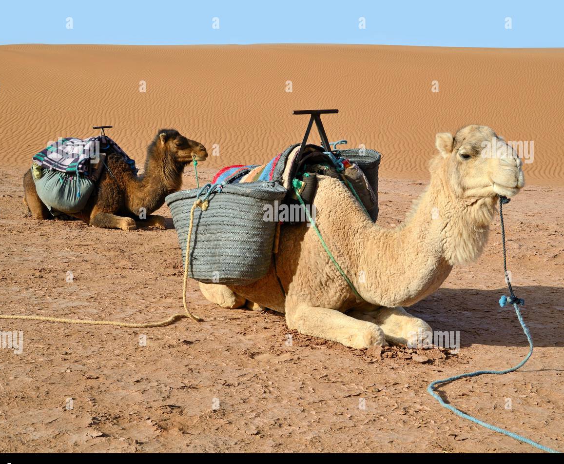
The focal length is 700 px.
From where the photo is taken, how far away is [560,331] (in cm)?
568

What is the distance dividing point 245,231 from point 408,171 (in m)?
18.6

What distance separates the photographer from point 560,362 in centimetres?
482

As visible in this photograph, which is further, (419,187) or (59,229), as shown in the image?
(419,187)

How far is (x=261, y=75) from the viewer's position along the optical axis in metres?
44.2

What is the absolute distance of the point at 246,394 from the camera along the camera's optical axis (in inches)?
165

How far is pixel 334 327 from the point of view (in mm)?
5082

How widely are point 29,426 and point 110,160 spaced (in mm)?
7084

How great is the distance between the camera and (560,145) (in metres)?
28.3

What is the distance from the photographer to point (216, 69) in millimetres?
46090

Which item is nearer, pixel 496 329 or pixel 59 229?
pixel 496 329

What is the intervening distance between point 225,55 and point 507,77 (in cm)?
2061

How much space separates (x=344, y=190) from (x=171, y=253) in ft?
12.2

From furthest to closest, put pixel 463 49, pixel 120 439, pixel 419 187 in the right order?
1. pixel 463 49
2. pixel 419 187
3. pixel 120 439

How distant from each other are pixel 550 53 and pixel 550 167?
104 feet

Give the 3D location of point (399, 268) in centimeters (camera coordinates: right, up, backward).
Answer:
(81, -25, -481)

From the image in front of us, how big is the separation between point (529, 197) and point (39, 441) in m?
13.4

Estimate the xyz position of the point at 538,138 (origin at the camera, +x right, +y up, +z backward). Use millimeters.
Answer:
(10921, 3986, -29707)

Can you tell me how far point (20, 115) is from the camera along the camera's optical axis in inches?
1238

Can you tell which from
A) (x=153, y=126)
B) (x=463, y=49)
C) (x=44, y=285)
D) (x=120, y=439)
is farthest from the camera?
(x=463, y=49)

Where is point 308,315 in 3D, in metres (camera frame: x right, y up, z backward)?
(0.20, -0.62, -5.21)

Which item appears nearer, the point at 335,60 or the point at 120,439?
the point at 120,439

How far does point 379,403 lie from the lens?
4074 millimetres
